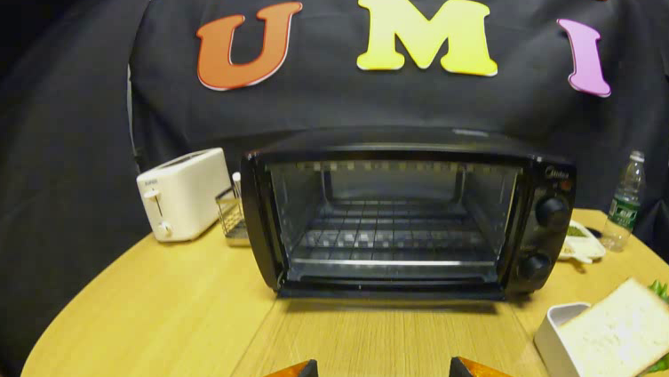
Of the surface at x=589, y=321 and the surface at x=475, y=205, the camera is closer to the surface at x=589, y=321.
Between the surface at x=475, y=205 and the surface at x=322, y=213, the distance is 9 inches.
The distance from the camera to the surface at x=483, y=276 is 10 inches.
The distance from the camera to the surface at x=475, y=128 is 22 inches.
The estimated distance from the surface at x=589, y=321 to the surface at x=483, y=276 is 5 inches.
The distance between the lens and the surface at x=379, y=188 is 18 inches.
